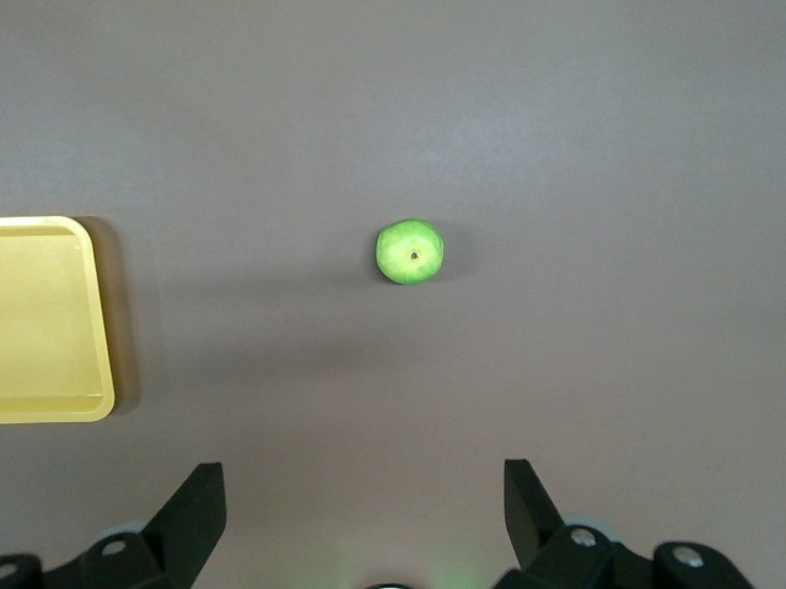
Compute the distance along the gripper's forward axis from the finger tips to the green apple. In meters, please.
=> Roughly 0.371 metres.
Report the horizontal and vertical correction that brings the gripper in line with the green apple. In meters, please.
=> Right: 0.031 metres, then up: 0.073 metres.
